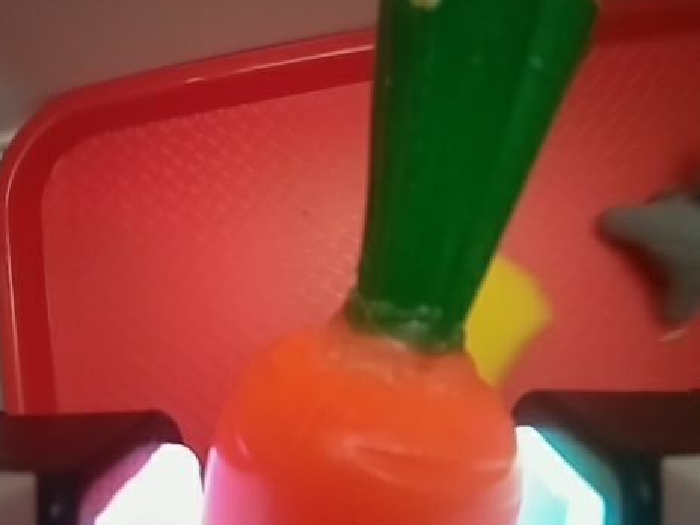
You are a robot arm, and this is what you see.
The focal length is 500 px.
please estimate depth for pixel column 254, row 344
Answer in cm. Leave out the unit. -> 22.4
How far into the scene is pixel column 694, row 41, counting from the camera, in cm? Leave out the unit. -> 24.4
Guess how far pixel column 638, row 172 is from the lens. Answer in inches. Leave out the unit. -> 9.2
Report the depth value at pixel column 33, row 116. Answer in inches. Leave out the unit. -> 8.9
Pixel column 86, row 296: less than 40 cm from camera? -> yes
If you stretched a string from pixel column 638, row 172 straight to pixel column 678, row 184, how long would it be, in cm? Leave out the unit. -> 2.0
